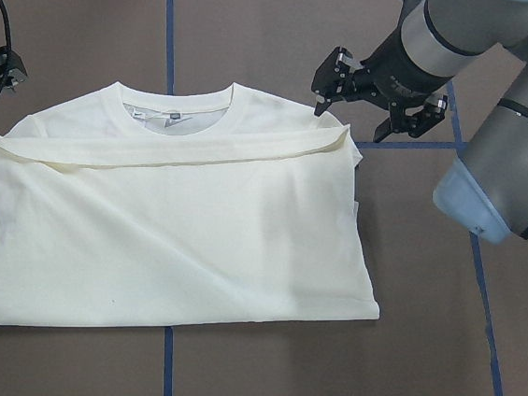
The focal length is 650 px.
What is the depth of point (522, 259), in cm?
84.8
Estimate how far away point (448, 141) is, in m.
0.90
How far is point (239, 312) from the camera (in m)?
0.79
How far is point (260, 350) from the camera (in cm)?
79.7
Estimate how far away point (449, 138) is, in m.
0.90
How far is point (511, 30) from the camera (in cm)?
54.5
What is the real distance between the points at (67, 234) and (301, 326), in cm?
31.4
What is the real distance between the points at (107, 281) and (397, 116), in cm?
40.0
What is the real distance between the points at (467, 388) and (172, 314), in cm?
36.7
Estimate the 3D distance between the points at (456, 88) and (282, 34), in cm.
26.1
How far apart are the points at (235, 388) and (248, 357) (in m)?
0.04
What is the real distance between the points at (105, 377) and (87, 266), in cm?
13.8
